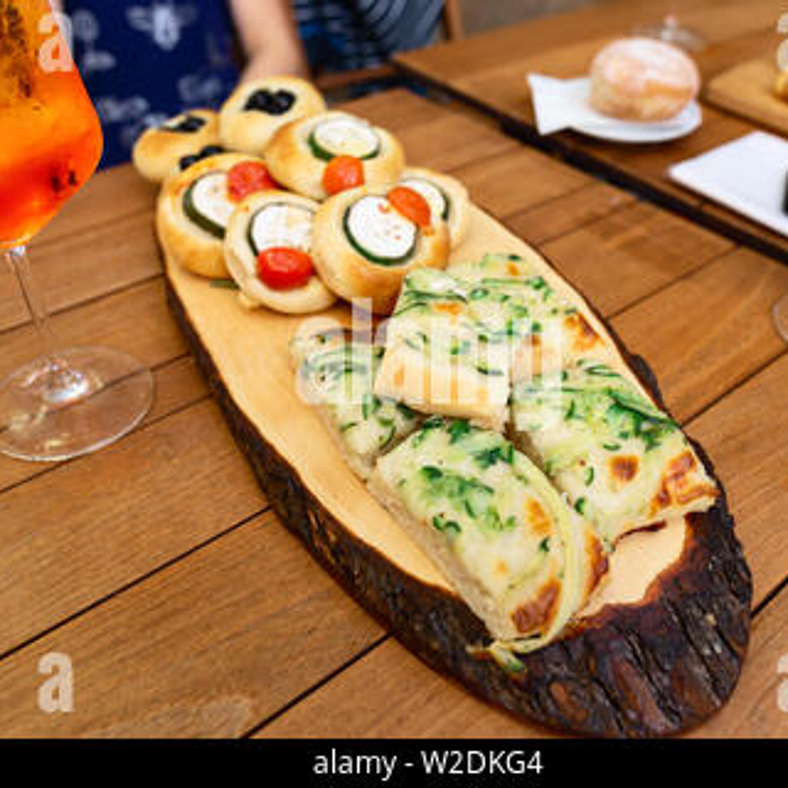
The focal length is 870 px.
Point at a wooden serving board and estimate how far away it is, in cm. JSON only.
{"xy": [368, 550], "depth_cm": 33.7}
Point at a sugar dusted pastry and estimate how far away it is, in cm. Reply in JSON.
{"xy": [643, 80], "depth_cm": 61.4}
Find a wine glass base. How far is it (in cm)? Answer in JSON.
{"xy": [67, 405], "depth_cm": 42.0}
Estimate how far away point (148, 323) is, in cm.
47.7
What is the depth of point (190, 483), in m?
0.389
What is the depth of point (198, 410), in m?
0.424
